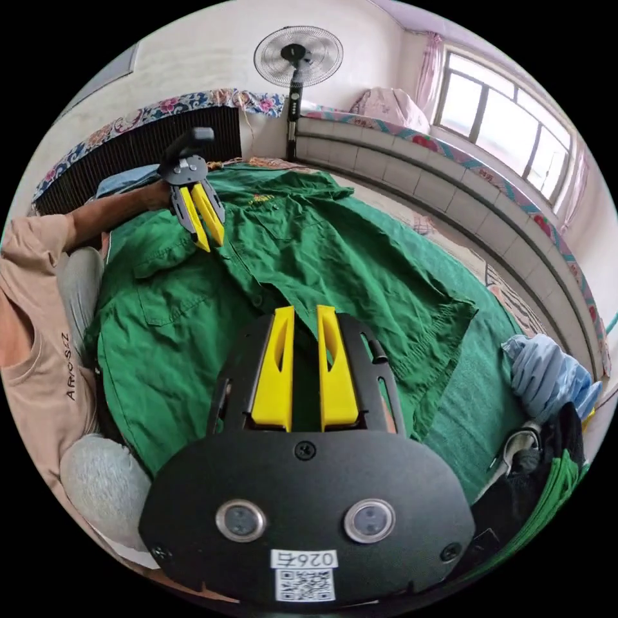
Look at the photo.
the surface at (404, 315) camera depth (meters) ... 0.321
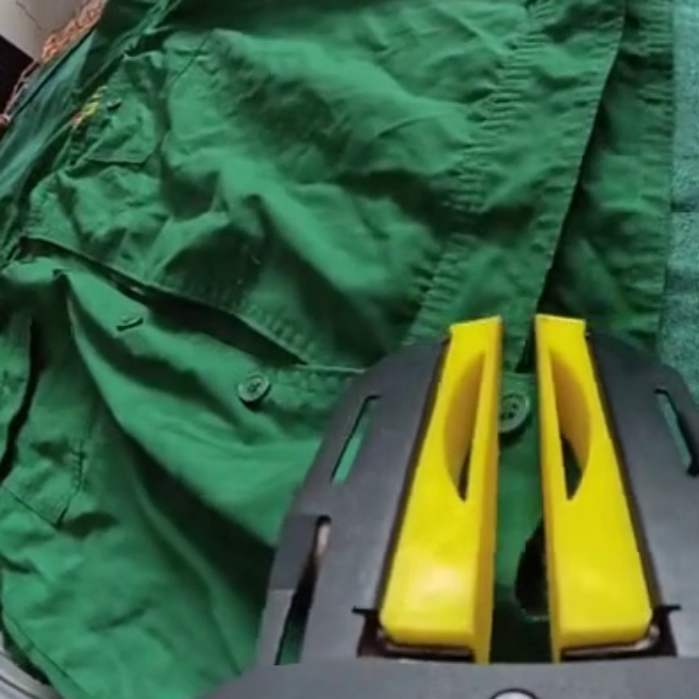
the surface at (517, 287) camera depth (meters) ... 0.214
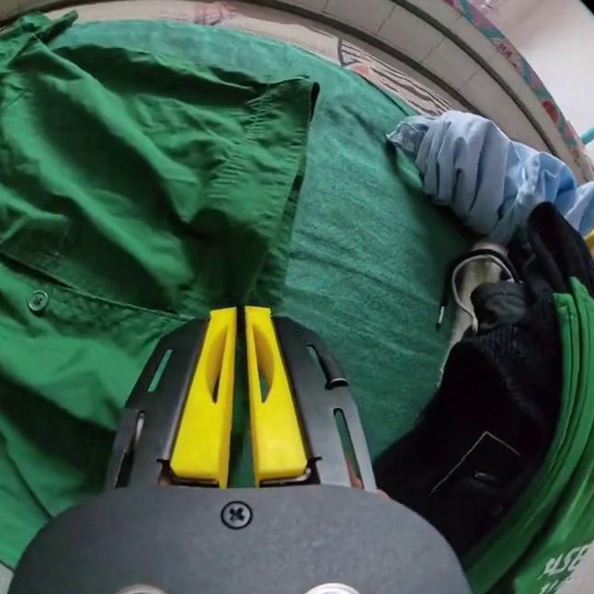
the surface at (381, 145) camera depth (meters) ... 0.383
